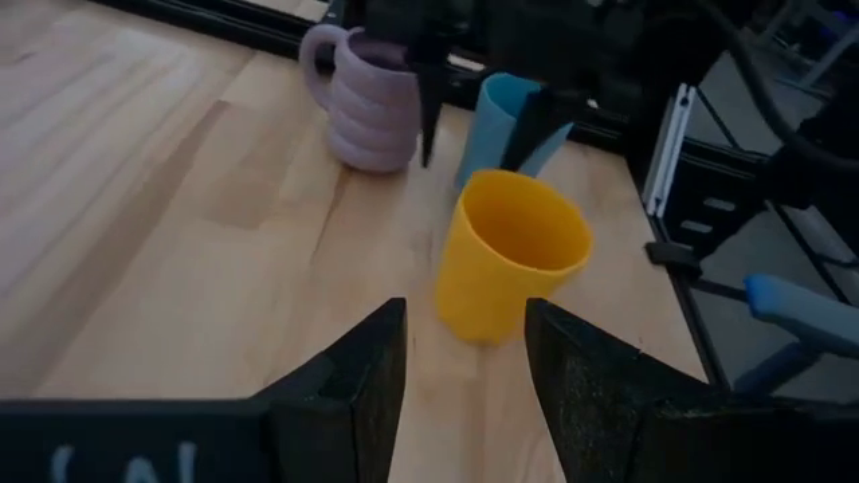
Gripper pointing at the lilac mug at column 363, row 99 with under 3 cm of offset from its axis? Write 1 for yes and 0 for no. 0
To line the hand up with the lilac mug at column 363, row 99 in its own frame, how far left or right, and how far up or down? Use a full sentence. To center the lilac mug at column 363, row 99 on the tool axis, the gripper moves 6.7 cm to the left and 4.6 cm up.
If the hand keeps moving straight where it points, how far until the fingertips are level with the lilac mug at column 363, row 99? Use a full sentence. The forward offset of the lilac mug at column 363, row 99 from the gripper's fingertips along the gripper's pointing direction is 27.5 cm.
